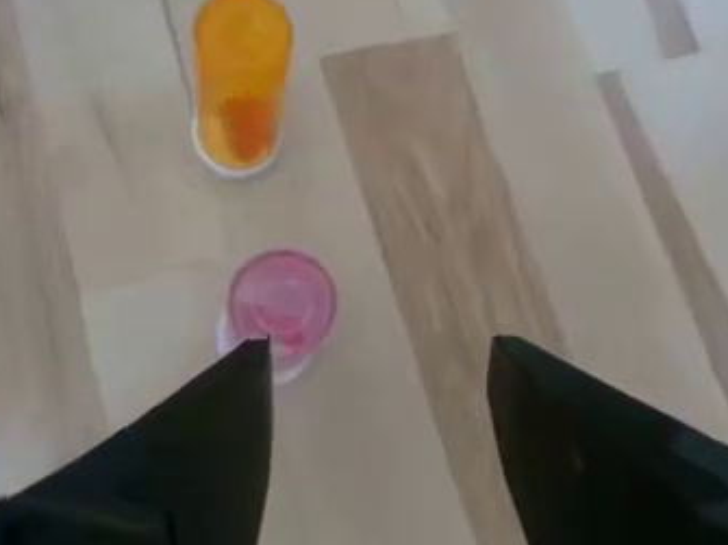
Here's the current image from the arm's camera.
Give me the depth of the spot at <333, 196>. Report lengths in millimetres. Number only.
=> 213
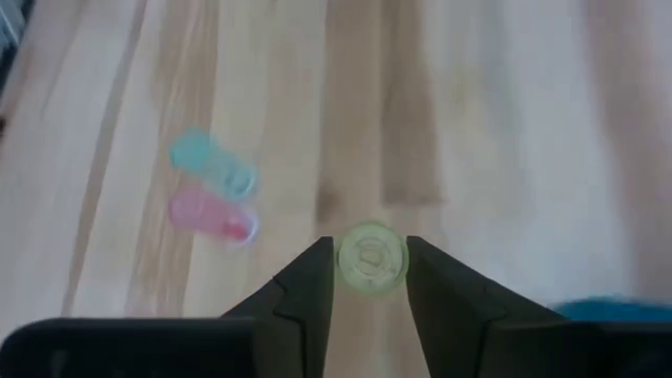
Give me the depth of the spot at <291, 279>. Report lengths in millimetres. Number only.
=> 75
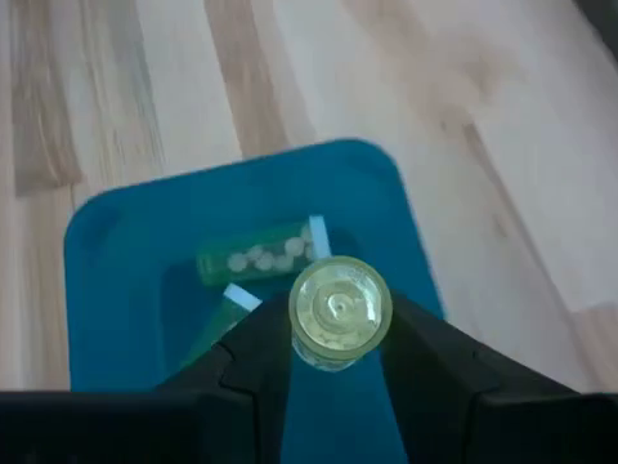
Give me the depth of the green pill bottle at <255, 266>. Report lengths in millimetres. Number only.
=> 198
